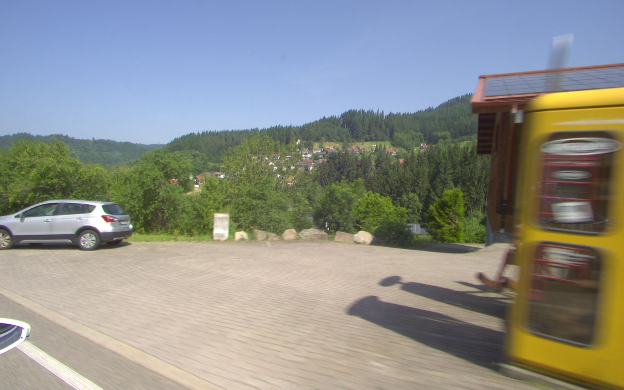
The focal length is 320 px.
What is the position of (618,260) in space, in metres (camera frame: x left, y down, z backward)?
(-2.33, 0.43, -2.42)

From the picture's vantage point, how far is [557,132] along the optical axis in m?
2.61

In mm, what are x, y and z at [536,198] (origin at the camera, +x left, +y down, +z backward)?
(-1912, -21, -2718)

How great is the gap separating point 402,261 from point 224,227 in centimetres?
772

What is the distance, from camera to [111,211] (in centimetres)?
1073

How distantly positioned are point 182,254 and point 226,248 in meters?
1.70

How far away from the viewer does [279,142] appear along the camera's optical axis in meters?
32.7

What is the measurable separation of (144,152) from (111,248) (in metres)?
12.4

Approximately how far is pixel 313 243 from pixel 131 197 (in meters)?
12.8

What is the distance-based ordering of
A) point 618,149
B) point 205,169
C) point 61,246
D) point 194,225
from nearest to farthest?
point 618,149 < point 61,246 < point 194,225 < point 205,169

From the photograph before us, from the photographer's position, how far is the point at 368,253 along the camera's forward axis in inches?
433

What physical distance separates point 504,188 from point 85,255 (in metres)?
16.7

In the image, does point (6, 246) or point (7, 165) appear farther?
point (7, 165)

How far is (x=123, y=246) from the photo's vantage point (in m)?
11.2

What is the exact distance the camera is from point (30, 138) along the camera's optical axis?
2401cm

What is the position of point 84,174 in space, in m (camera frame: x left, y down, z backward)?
(14.90, -1.68, -20.83)

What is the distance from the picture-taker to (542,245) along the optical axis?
2658mm

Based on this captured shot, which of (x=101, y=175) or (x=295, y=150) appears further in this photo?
(x=295, y=150)

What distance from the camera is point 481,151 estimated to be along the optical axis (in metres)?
28.7

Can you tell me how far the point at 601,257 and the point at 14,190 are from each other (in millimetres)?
25068

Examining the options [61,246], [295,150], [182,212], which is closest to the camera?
[61,246]

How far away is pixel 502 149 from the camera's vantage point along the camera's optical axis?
14897 mm

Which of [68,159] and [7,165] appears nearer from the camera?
[68,159]
